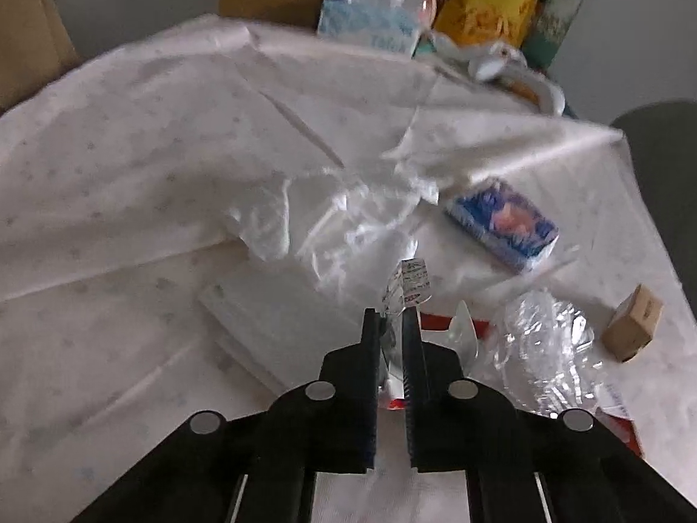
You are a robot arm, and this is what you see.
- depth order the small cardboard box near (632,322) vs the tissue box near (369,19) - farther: The tissue box.
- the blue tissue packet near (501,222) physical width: 6.8 centimeters.
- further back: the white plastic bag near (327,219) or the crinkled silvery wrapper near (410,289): The white plastic bag.
